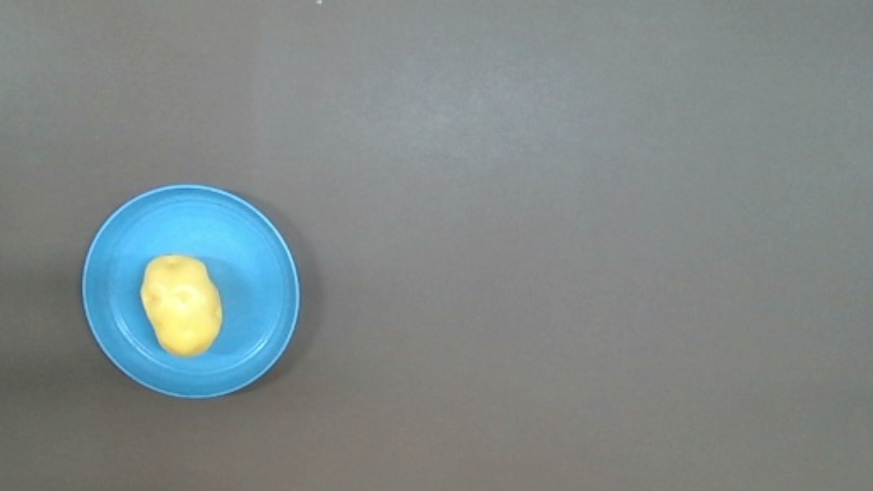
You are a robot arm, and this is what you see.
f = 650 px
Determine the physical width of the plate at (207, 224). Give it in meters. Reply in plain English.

Around 0.197 m, I'd say.

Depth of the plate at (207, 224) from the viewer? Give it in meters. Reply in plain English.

It's roughly 0.597 m from the lens.

